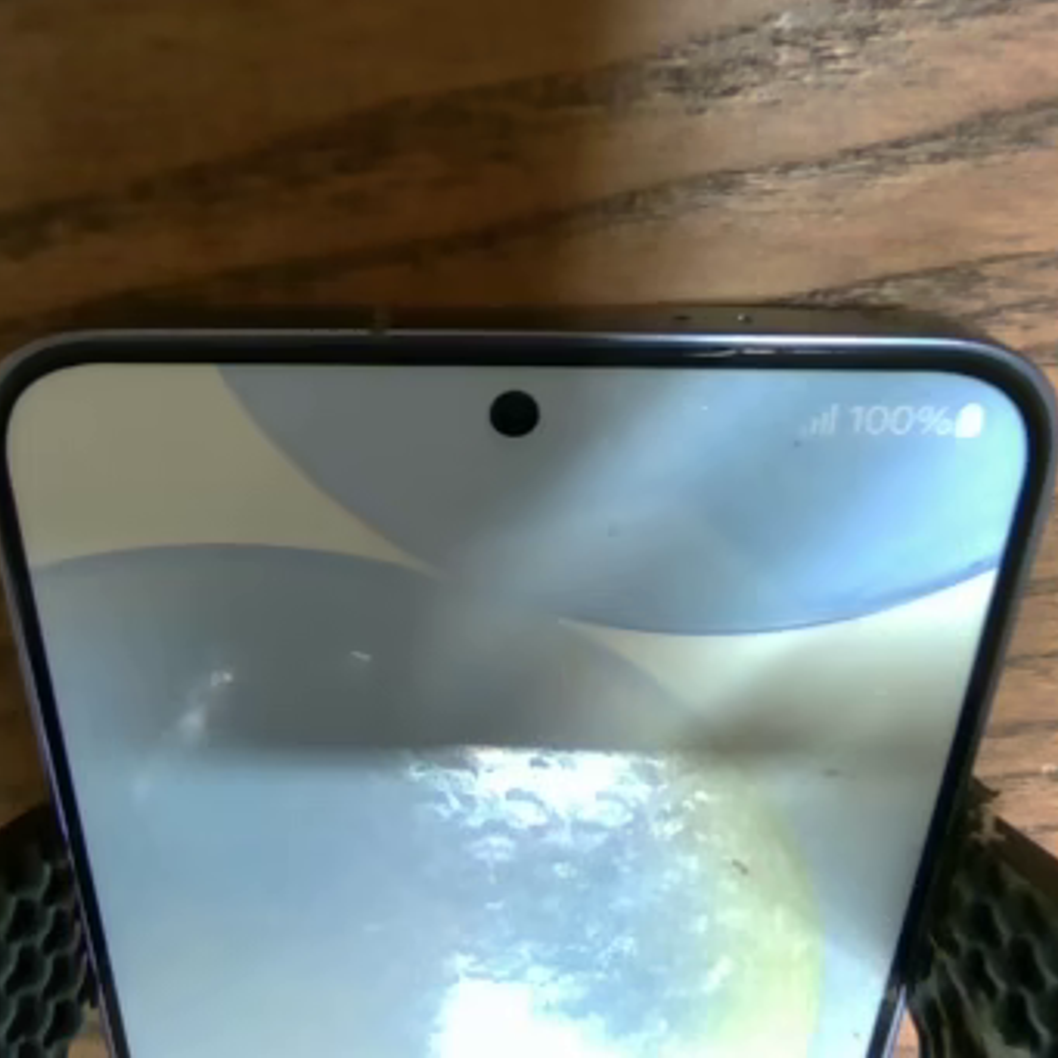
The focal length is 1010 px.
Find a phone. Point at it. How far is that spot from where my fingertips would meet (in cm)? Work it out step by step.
Where the fingertips would meet: pixel (452, 859), depth ≈ 9.5 cm
Phone: pixel (510, 612), depth ≈ 7.9 cm
Forward = object depth - fingertip depth = 7.9 - 9.5 = -1.6 cm
Right of the fingertips ≈ 0.5 cm
Down from the fingertips ≈ -2.5 cm
Total distance = √(forward² + right² + down²) = √((-1.6)² + 0.5² + (-2.5)²) = 3.0 cm
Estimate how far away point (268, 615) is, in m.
0.080
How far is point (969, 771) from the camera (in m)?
0.086
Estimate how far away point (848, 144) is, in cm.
7.1
